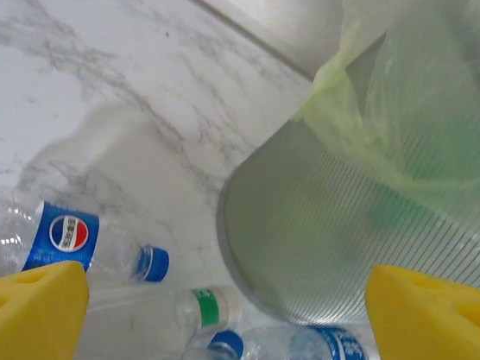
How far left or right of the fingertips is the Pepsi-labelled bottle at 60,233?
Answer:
Left: 0.118 metres
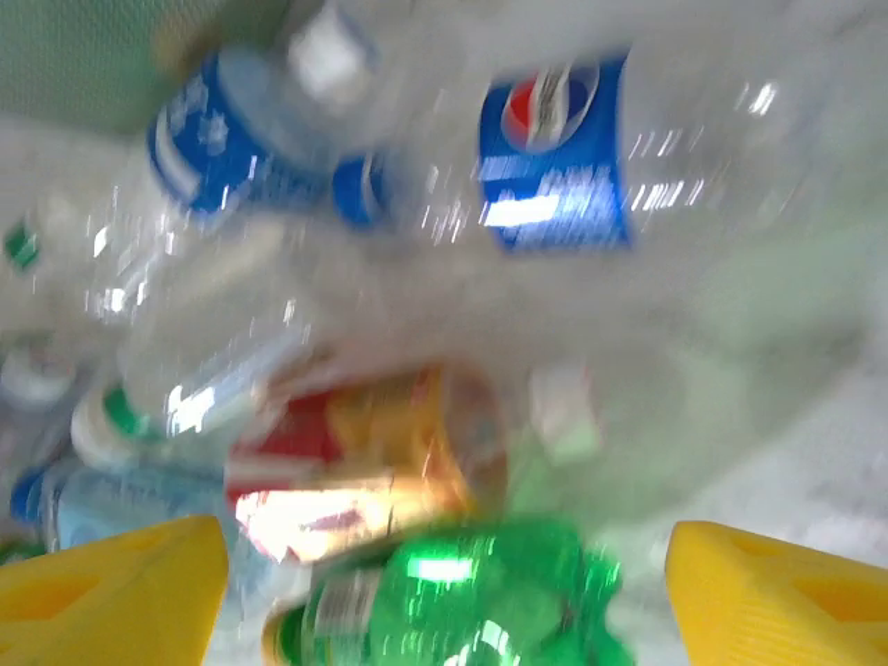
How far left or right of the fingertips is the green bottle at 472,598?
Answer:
Right: 0.008 metres
